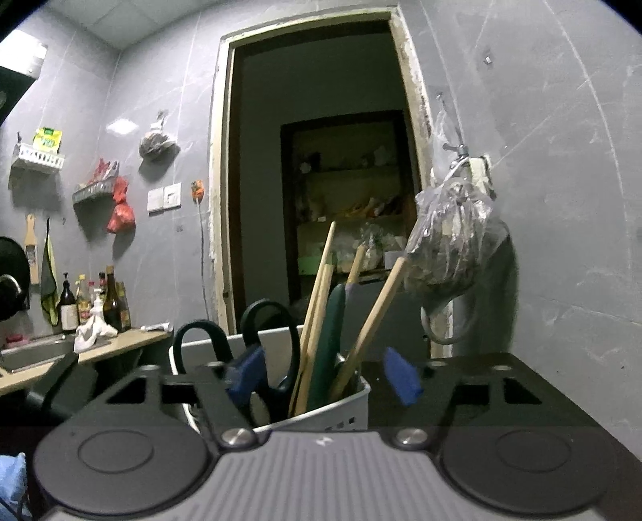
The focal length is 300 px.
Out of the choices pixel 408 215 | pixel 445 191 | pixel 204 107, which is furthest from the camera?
pixel 408 215

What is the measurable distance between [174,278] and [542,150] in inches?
46.30

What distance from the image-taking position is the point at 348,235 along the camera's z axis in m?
2.240

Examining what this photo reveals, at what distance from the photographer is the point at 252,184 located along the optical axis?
7.374 ft

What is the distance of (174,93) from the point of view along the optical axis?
1006 millimetres

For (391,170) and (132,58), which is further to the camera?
(391,170)

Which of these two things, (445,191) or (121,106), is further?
(121,106)

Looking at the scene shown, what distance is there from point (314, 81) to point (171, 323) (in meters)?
2.134

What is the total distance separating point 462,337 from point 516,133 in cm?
57.2

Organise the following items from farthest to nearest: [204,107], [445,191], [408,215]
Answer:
[408,215] → [204,107] → [445,191]

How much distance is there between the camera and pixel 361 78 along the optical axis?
2001 mm

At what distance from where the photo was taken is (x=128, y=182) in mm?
1060

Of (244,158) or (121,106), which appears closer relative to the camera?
(121,106)

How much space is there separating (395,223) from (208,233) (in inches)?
59.10

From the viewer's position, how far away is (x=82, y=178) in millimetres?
1046

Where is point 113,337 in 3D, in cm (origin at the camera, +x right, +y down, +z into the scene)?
(-80.7, 21.9, 90.8)

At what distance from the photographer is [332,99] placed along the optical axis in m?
2.062

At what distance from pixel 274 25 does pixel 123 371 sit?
156.9cm

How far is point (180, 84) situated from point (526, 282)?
4.764ft

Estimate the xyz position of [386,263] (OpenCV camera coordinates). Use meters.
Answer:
(0.432, -0.119, 2.120)

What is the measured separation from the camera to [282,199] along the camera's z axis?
221.1 centimetres

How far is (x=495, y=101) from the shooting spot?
0.511m

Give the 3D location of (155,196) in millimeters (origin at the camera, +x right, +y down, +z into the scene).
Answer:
(-691, -337, 1028)
